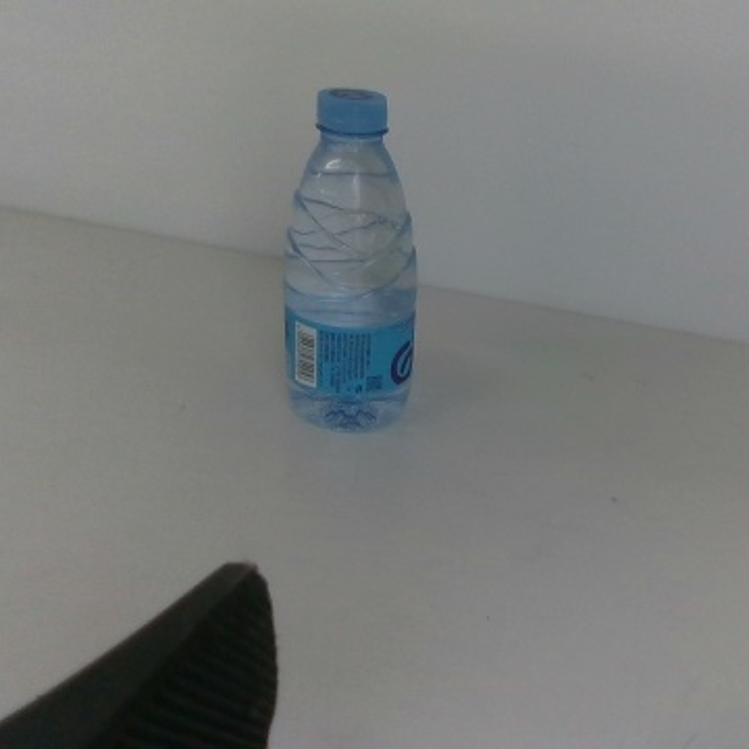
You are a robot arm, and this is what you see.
left or right for the bottle
Answer: Left
How much more forward travel do the fingers need to be level with the bottle, in millimetres?
Answer: 328 mm
